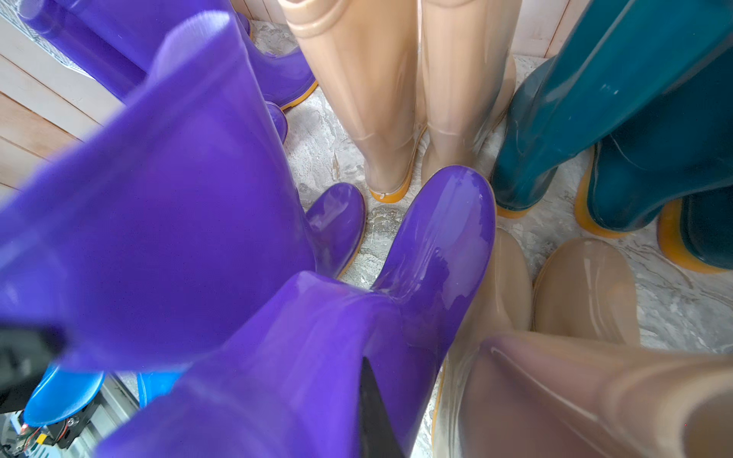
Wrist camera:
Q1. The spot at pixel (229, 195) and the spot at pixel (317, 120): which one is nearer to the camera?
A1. The spot at pixel (229, 195).

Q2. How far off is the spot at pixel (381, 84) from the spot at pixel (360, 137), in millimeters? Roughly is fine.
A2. 54 millimeters.

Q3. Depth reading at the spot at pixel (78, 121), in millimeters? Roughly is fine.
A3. 548 millimeters.

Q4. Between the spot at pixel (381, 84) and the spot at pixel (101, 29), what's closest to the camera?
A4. The spot at pixel (381, 84).

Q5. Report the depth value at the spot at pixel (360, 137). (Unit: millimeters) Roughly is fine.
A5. 247 millimeters.

